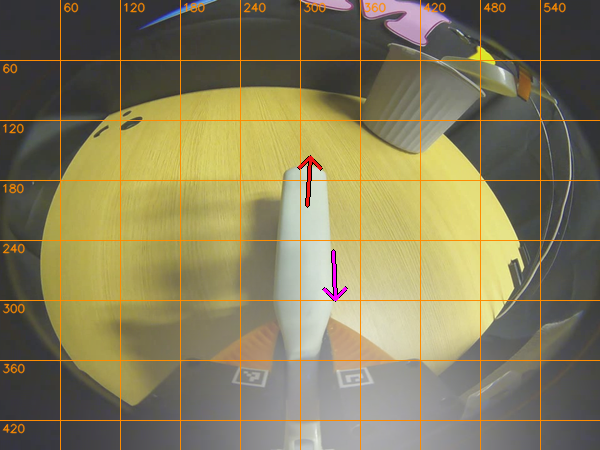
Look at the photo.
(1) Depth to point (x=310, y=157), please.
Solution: From the look of it, point (x=310, y=157) is 9.8 in from the camera.
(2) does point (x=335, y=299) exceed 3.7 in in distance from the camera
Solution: yes
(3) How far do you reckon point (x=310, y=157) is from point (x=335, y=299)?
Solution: Point (x=310, y=157) and point (x=335, y=299) are 7.7 in apart.
